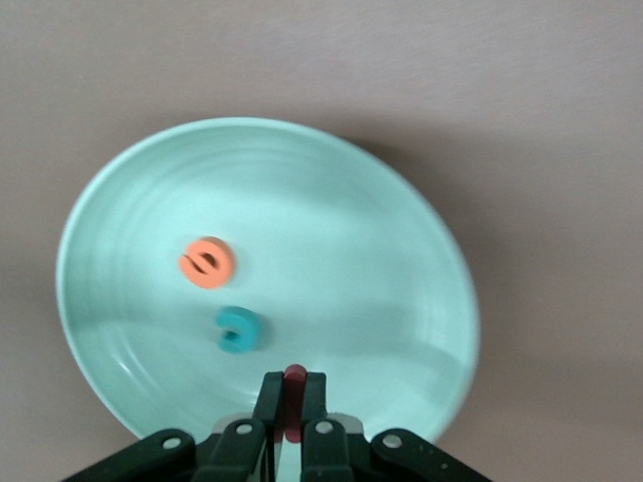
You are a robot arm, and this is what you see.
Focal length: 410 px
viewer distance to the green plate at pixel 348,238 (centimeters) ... 18.8
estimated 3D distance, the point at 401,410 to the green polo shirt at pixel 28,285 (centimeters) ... Can't see any green polo shirt.
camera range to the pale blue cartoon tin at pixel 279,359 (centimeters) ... No pale blue cartoon tin in this image.
